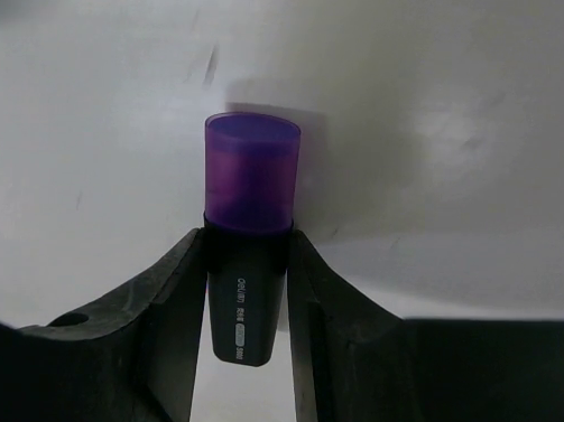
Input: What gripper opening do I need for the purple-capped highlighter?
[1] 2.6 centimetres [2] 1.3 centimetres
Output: 1
